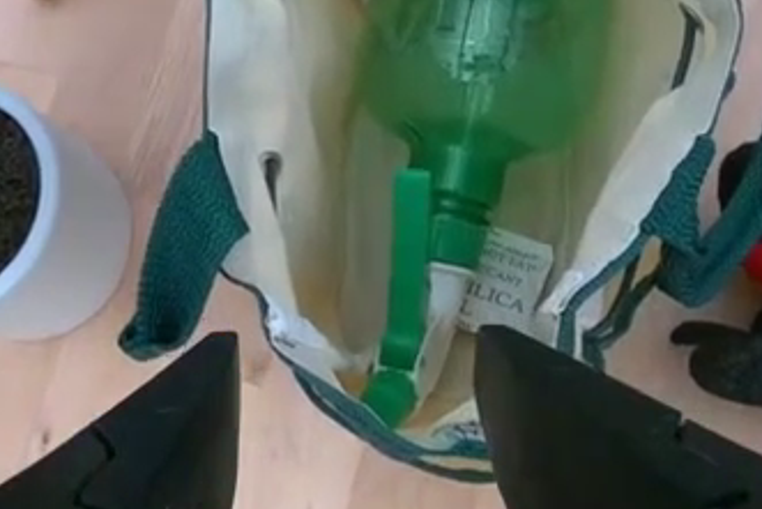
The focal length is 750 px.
<question>Counting everything to the gripper's right as seen by the camera, is the green plastic spray bottle seen at [484, 44] one of the things counted? Return JSON.</question>
<answer>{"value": "yes"}</answer>
<question>The white pot seen at [49, 293] never gets reached by a sideways scan starting at the image centre if the scan goes which way, right or left? Return JSON.</question>
<answer>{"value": "right"}</answer>
<question>Turn this picture through a full turn: is the white pot seen at [49, 293] then on the right or left of it? Return JSON.</question>
<answer>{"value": "left"}</answer>
